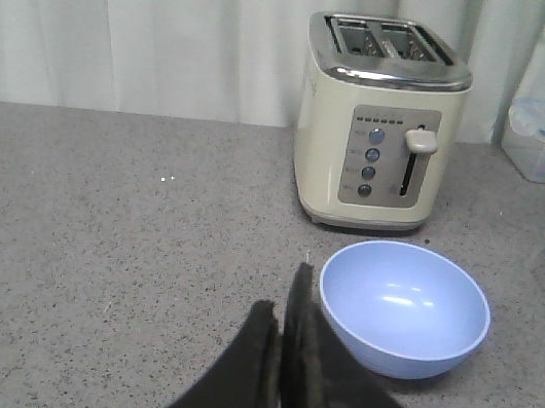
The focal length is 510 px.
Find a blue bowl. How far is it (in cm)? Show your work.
Location: (405, 308)
Edges: (343, 248), (459, 363)
Size in the image = sqrt((459 - 343)**2 + (363 - 248)**2) = 163 px
Actual size ~ 13.2 cm
Depth = focal length * actual size / size in the image = 510 * 13.2 / 163 = 41.3 cm
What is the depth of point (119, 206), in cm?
55.2
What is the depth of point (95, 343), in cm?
40.1
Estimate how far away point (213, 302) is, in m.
0.45
